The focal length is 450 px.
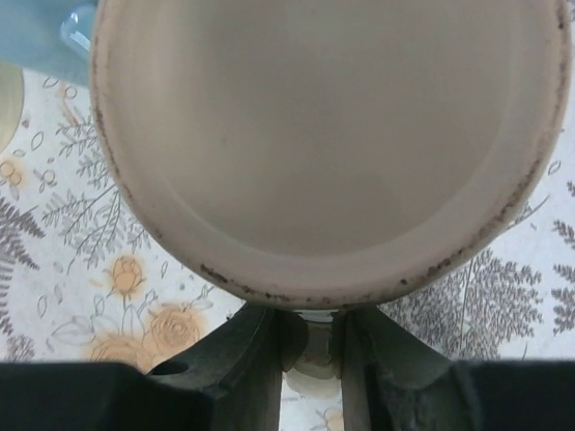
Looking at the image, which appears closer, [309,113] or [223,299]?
[309,113]

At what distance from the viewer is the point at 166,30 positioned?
0.347ft

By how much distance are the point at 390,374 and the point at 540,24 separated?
0.254 feet

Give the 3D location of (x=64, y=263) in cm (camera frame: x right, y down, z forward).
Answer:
(-11.9, 2.6, 24.6)

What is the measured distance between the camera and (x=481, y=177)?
95 millimetres

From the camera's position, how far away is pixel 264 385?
103mm

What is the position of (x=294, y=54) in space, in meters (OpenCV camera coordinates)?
(0.002, -0.037, 0.104)

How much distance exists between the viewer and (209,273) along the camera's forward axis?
0.334ft

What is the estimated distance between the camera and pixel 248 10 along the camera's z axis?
0.342 ft

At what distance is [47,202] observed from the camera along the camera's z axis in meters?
0.243

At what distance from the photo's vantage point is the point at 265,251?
0.103 meters

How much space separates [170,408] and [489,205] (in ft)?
0.249

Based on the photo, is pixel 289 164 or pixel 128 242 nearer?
pixel 289 164

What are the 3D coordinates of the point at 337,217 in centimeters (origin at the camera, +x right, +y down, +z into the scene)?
(1.1, 0.0, 10.2)

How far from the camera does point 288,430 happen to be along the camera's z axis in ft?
0.779

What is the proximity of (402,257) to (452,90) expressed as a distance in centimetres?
3.8

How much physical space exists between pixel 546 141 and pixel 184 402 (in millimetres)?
85

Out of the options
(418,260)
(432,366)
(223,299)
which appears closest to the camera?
(432,366)

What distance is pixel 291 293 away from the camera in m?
0.098

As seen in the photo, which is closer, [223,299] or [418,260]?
[418,260]

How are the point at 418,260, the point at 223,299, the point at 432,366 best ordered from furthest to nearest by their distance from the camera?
1. the point at 223,299
2. the point at 418,260
3. the point at 432,366

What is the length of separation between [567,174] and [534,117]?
0.413 ft
